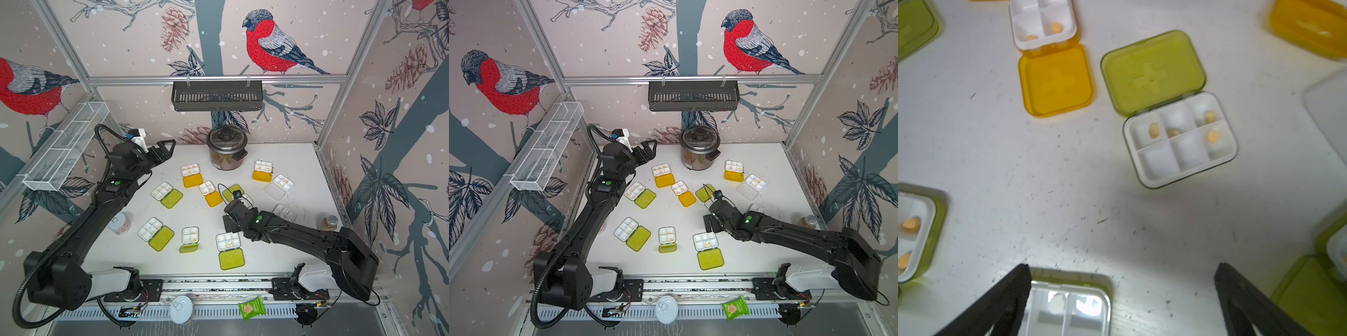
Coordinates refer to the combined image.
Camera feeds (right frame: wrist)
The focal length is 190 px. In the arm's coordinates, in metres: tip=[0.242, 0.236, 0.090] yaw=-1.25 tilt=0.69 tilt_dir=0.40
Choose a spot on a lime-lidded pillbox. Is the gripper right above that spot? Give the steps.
Lime-lidded pillbox: at (1167, 107)
Going straight down, the gripper lands at: (1128, 245)
Offset right in the picture ≈ 0.038 m
Offset up in the picture ≈ 0.125 m
Picture right, in the arm's axes = (cos(yaw), sin(yaw)) = (cos(-1.25), sin(-1.25)) = (0.315, -0.949)
Picture up, in the arm's axes = (-sin(yaw), cos(yaw)) = (0.949, 0.315)
Move = offset right × picture right + offset up × picture up = 0.038 × (0.315, -0.949) + 0.125 × (0.949, 0.315) = (0.131, 0.003) m
Goal = tip + move = (0.242, 0.236) + (0.131, 0.003) = (0.373, 0.239) m
Distance to move = √(0.131² + 0.003²) = 0.131 m
Lined up (within 0.02 m)? 0.131 ≥ 0.02, so no
